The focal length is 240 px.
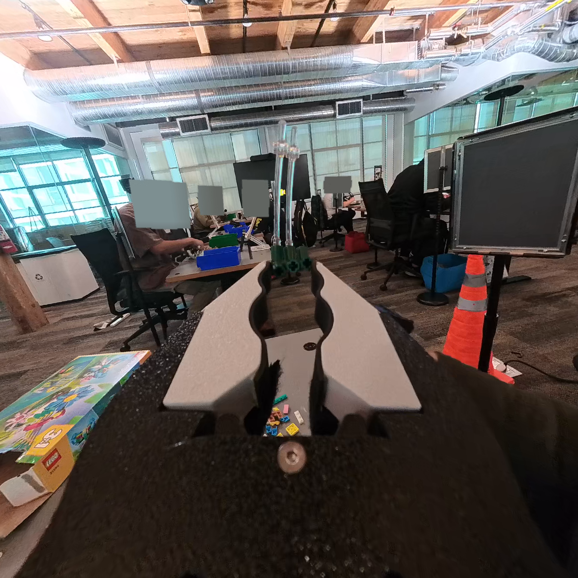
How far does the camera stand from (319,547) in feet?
0.128

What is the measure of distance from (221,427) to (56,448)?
487mm

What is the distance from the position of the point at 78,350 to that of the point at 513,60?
729.3 centimetres

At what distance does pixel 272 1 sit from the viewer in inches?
127.20

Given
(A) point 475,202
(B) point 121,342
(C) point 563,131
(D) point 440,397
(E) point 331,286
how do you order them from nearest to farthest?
(D) point 440,397
(E) point 331,286
(C) point 563,131
(A) point 475,202
(B) point 121,342

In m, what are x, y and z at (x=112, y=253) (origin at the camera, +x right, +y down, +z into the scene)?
(-1.396, -0.283, 1.921)

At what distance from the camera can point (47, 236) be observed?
4.248m

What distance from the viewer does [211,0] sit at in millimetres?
2177

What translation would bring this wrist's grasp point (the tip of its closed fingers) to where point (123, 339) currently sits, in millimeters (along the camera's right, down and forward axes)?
(-1557, 486, 2126)

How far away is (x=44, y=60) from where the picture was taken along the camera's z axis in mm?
3652

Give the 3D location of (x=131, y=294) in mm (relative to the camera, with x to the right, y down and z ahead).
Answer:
(-1209, 45, 1857)

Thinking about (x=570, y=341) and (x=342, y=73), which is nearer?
(x=570, y=341)

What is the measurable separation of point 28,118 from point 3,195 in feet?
5.614

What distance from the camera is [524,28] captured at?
11.726 ft

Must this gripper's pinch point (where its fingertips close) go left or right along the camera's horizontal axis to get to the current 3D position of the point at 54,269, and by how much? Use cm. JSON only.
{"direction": "left", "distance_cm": 333.4}

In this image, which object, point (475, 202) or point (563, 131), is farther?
point (475, 202)

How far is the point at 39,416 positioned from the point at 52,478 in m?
0.117

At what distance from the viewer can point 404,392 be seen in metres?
0.066

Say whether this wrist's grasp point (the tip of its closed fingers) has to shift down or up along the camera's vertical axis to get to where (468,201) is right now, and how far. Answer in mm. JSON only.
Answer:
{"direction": "up", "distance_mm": 237}

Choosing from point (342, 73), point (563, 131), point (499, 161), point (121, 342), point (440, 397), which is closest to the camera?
point (440, 397)

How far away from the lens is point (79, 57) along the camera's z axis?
12.234 ft

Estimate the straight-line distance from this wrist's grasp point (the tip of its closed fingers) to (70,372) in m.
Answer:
0.633

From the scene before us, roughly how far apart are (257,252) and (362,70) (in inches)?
168.02

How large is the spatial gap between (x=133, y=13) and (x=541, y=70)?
20.359ft

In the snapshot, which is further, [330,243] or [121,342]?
[330,243]

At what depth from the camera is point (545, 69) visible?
13.030 ft

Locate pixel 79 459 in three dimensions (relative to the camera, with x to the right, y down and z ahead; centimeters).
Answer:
(-4.5, 3.7, 5.3)
